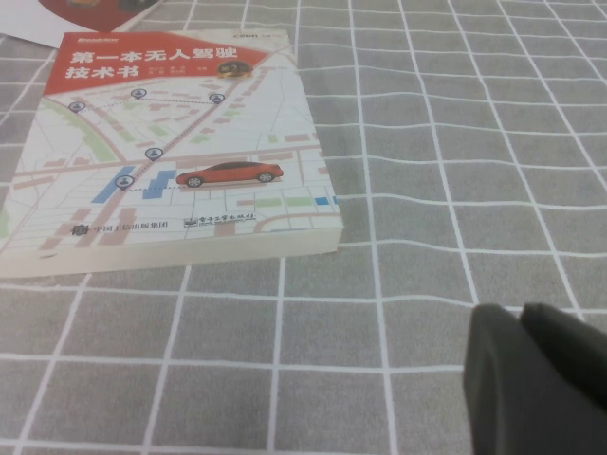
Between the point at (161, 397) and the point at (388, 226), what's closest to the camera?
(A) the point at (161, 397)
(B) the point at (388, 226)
A

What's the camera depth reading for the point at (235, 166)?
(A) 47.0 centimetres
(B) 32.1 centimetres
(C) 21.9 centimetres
B

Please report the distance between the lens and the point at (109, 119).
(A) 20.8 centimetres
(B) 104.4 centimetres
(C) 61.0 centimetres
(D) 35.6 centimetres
D

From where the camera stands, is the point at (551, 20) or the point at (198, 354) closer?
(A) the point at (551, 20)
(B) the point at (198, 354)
B

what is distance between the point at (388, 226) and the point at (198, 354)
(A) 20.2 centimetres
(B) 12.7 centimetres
B

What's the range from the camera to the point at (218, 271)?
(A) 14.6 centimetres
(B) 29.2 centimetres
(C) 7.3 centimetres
B

